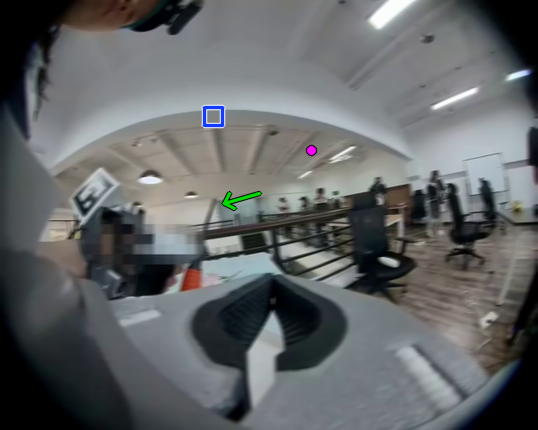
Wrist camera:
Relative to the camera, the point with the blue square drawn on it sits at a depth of 4 ft.
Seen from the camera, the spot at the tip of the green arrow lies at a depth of 18 ft.
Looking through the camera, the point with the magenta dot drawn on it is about 16 ft away.
